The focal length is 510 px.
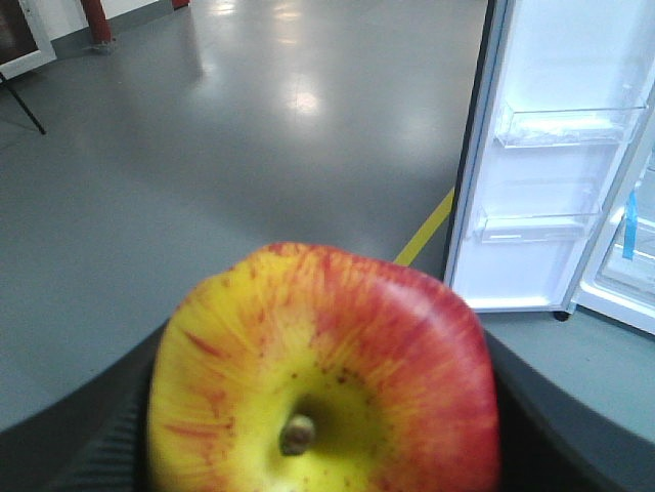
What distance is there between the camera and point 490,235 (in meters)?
1.27

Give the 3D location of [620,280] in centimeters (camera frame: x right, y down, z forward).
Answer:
(87.4, 14.9, 150.6)

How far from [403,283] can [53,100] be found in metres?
3.19

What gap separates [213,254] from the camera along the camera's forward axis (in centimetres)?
184.1

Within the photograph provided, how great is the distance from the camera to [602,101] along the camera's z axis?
3.516 ft

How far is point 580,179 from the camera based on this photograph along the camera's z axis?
1193 millimetres

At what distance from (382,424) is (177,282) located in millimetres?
1742

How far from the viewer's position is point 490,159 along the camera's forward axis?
113.8 centimetres

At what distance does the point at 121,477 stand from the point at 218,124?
259.6 centimetres

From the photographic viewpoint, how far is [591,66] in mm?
1020

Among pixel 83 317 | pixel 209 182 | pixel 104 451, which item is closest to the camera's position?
pixel 104 451

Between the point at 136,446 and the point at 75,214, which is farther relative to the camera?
the point at 75,214

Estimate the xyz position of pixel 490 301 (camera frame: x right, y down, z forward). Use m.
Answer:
(0.483, 0.210, 1.480)

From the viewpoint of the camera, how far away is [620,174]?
3.847 ft

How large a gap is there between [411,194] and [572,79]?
1.05 metres

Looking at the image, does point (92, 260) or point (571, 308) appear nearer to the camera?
point (571, 308)

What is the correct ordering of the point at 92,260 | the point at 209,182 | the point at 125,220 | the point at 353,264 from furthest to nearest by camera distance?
the point at 209,182 > the point at 125,220 > the point at 92,260 > the point at 353,264

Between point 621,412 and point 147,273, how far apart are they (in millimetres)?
1505

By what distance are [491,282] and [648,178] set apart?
22.56 inches

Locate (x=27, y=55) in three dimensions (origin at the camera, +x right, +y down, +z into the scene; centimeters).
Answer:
(-166.8, -97.5, 285.0)

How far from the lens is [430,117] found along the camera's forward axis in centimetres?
253.7

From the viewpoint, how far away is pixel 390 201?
80.09 inches
